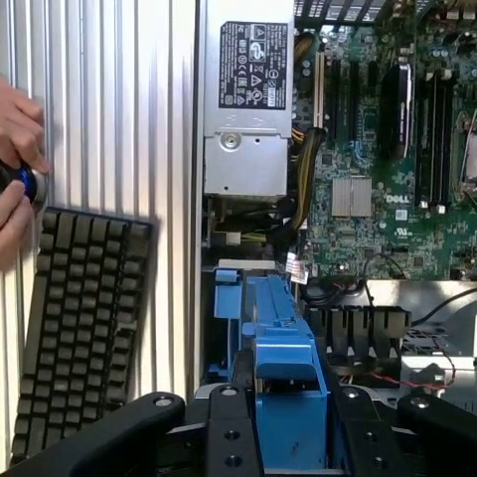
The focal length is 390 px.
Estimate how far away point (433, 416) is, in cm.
9.7
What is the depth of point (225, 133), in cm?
29.5
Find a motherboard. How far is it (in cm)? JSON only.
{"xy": [440, 176], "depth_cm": 43.8}
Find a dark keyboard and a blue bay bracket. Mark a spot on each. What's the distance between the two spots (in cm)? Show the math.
Dark keyboard: pixel (88, 285), depth ≈ 43.5 cm
Blue bay bracket: pixel (292, 416), depth ≈ 11.4 cm
Offset in the image plane ≈ 19.3 cm
Depth offset = 43.5 - 11.4 = 32.1 cm
Distance = √(offset in the image plane² + depth offset²) = √(19.3² + 32.1²) = 37.5 cm
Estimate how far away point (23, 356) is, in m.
0.474
